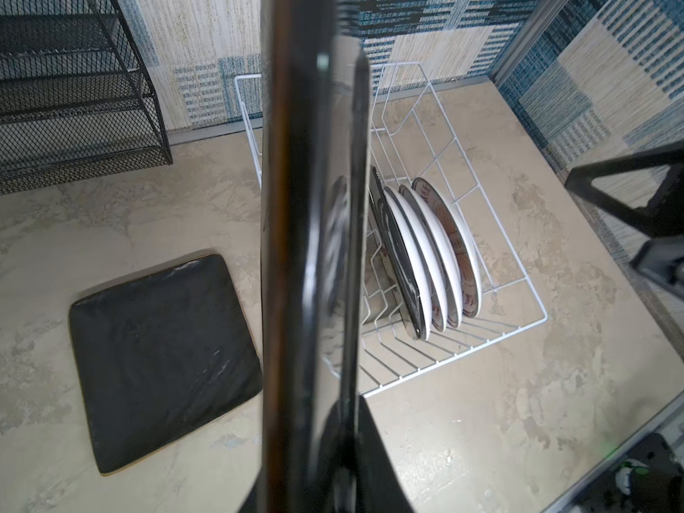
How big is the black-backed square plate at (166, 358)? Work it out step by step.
True span ~ 20.1 cm
Edge pixels: (134, 279), (185, 434)
Span in pixels = sqrt((185 - 134)**2 + (434 - 279)**2) = 163 px
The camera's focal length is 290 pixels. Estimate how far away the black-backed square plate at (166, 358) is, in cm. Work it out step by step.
Depth = focal length * true span / span in pixels = 290 * 20.1 / 163 = 35.8 cm
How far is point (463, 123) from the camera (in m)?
0.652
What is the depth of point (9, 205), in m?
0.423
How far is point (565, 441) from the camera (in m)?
0.447
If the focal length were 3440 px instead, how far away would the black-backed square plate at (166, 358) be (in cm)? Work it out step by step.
Depth = focal length * true span / span in pixels = 3440 * 20.1 / 163 = 424.2 cm
